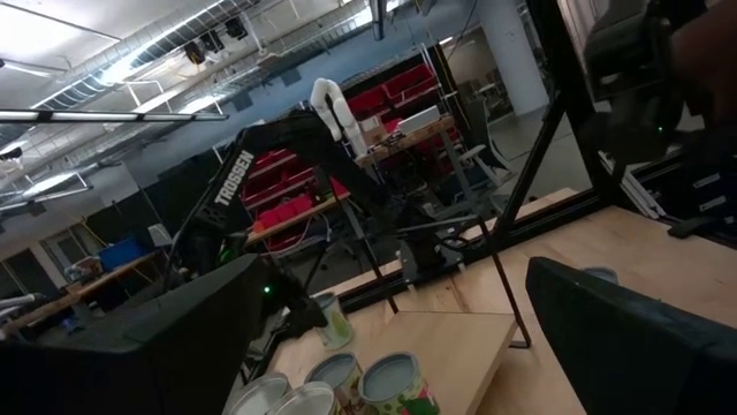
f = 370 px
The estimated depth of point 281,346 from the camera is 78.0 centimeters.
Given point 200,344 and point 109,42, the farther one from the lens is point 109,42.
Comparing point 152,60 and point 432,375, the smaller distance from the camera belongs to point 432,375.
